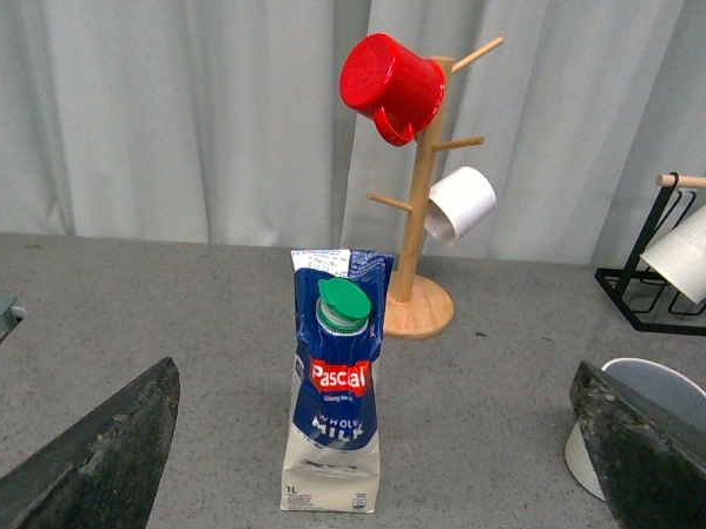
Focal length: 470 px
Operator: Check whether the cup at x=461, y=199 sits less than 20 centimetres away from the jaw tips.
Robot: Nope.
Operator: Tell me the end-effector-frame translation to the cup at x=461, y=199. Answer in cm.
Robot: Right by 13.5 centimetres; down by 10.4 centimetres; forward by 41.4 centimetres.
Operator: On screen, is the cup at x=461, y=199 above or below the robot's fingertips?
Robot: Above.
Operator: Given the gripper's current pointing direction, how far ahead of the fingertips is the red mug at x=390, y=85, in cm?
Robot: 33.8 centimetres.
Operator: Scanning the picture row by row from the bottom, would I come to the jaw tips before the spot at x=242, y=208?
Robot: Yep.
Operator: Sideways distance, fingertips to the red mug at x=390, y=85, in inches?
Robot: Right by 1.6 inches.
